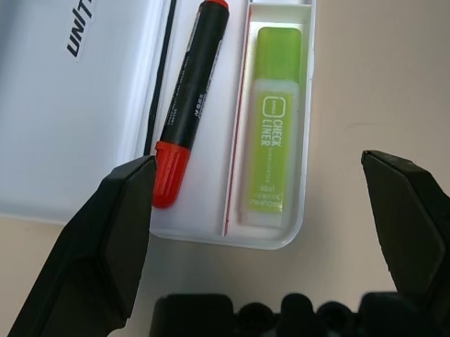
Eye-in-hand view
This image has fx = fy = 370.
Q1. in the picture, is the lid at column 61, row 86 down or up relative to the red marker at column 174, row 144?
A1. Up

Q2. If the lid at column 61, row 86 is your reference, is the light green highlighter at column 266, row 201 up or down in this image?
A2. Down

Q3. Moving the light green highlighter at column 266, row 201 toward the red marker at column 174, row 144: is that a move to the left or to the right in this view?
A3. Left

